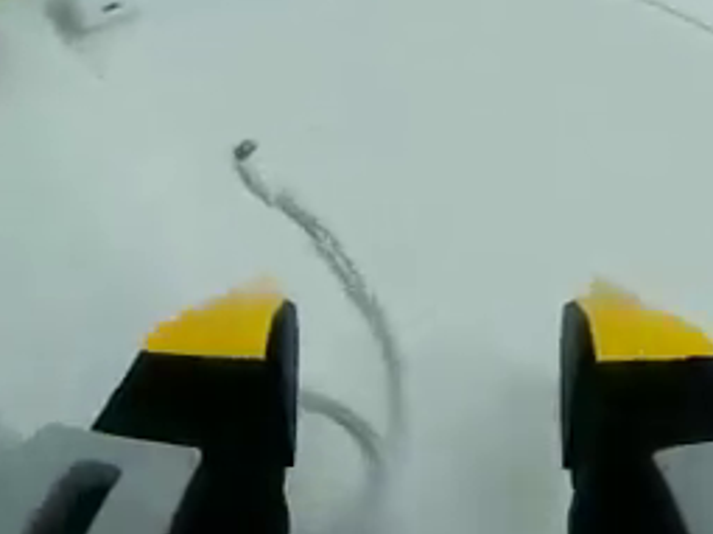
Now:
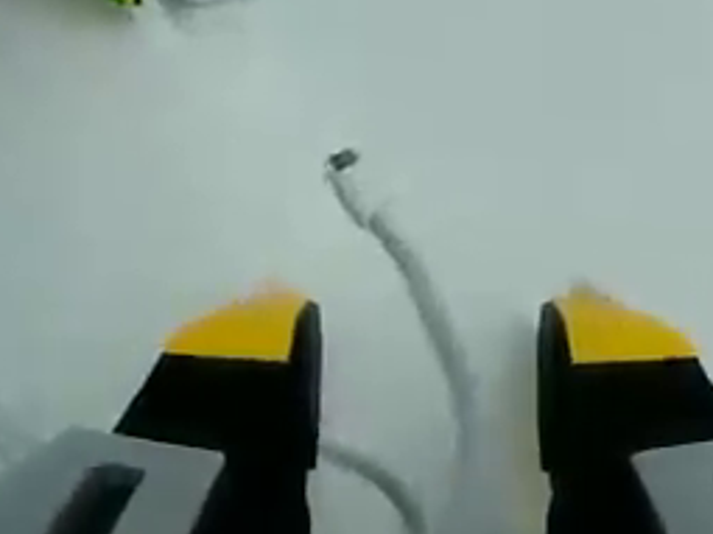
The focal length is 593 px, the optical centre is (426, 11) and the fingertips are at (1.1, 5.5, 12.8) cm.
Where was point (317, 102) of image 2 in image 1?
[210, 103]
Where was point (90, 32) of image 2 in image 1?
out of view
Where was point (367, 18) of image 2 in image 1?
[245, 22]
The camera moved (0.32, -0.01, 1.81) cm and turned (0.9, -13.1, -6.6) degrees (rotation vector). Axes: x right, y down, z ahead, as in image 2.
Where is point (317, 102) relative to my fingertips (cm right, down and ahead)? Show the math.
In image 1: (210, 103)
Lens distortion: too large to triangulate
Depth ≈ 18.9 cm
Right of the camera = (x − centre x) × depth / focal length = (317 − 426) × 18.9 / 593 = -3.5 cm
Down from the camera = (y − centre y) × depth / focal length = (102 − 11) × 18.9 / 593 = 2.9 cm
From the fingertips = (right, down, depth) − fingertips = (-3.5, 2.9, 18.9) − (1.1, 5.5, 12.8) = (-4.6, -2.6, 6.1) cm
If I closed now, would that point be between the fingertips? no
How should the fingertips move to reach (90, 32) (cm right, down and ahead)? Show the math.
In image 1: out of view, so can't triangulate
Depth ≈ 20.8 cm
Right of the camera ≈ -13.3 cm
Down from the camera ≈ 0.8 cm
From the fingertips = (right, down, depth) − fingertips = (-13.3, 0.8, 20.8) − (1.1, 5.5, 12.8) = (-14.4, -4.7, 8.0) cm
If I closed now, would that point be between the fingertips? no
